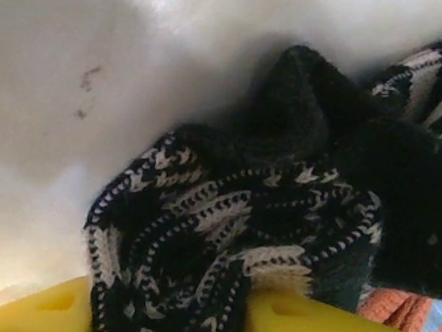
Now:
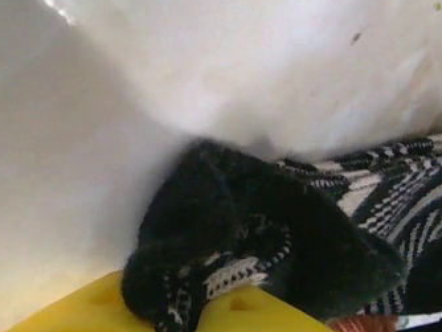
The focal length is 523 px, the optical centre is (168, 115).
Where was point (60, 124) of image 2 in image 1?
[245, 8]
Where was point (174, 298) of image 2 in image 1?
on the gripper
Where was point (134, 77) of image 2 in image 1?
out of view
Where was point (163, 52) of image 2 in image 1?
out of view
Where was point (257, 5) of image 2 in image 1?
out of view
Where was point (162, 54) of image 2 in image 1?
out of view
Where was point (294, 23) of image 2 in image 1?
out of view
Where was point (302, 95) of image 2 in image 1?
out of view
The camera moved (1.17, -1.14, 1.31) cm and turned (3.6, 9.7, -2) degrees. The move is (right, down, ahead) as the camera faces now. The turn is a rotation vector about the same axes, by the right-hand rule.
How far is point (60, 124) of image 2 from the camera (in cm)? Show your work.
Same point in image 1: (245, 8)
Lens distortion: small
With the camera's turn undone = (245, 8) rotated by (-3.6, -9.7, 2) degrees = (159, 44)
Disparity in x = 159 - 60 = 99 px
Pixels from centre = 159 - 168 = -9 px
Depth = (focal length * move right - pixels from centre * move ahead) / disparity = (523 * 1.17 - (-9) * 1.31) / 99 = (611.91 - (-11.79)) / 99 = 623.7 / 99 = 6.3 cm
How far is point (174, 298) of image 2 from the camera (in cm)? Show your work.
Same point in image 1: it moves with the camera, so can't triangulate
Estimated depth: about 7.8 cm
